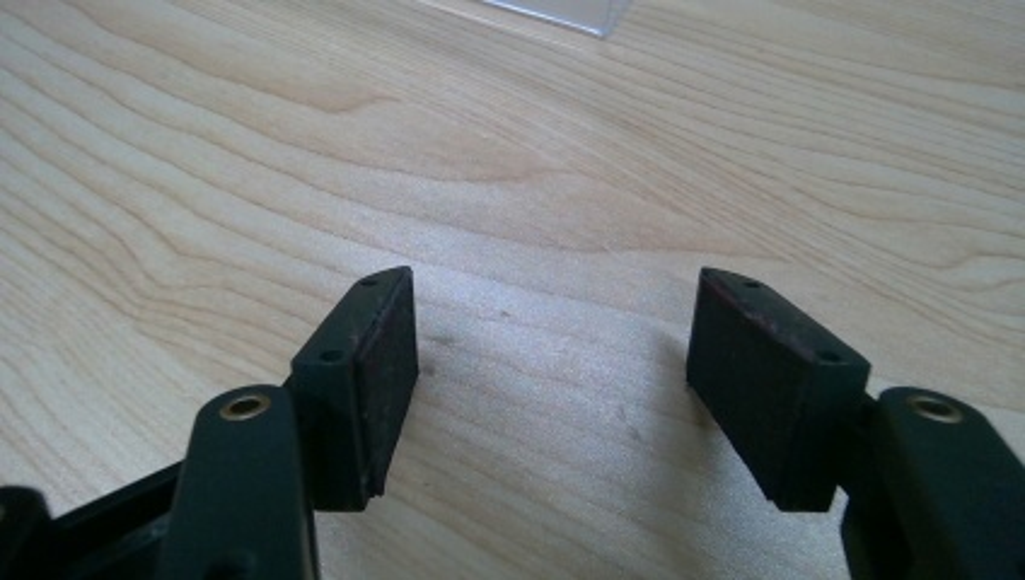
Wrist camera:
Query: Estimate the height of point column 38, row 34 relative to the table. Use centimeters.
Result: 0.0 cm
